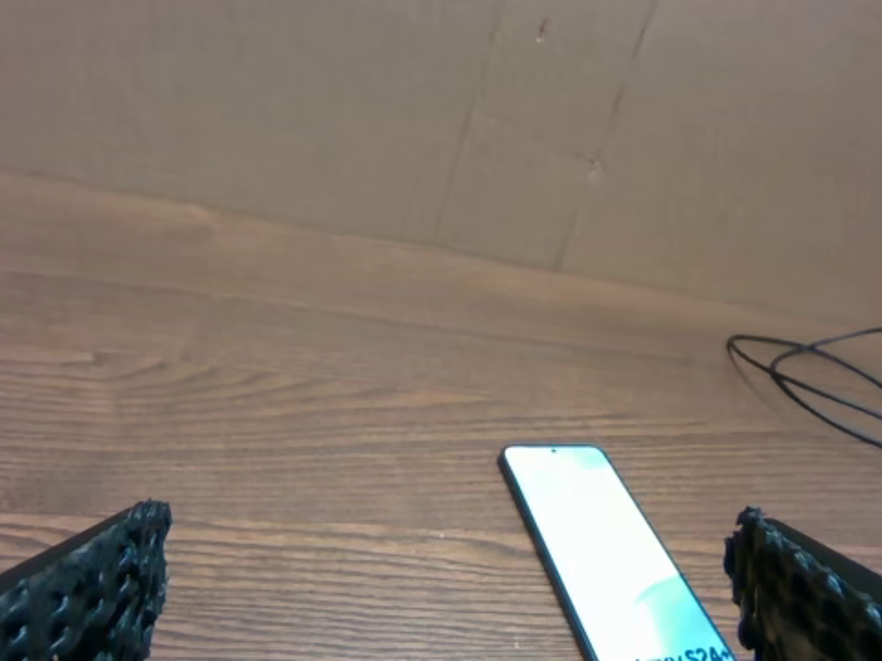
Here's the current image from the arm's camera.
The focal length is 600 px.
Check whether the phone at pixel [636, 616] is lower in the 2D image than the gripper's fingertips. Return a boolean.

True

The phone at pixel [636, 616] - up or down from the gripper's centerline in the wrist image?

down

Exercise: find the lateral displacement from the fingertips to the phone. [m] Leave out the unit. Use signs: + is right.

0.088

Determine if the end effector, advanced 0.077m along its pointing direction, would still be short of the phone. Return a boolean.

True

